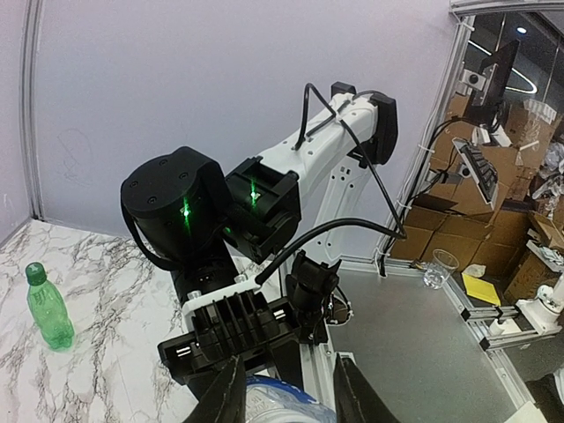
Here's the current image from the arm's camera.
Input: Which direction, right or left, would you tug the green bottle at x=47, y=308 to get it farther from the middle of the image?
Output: Left.
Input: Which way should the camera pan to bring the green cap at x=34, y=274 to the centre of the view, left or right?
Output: Left.
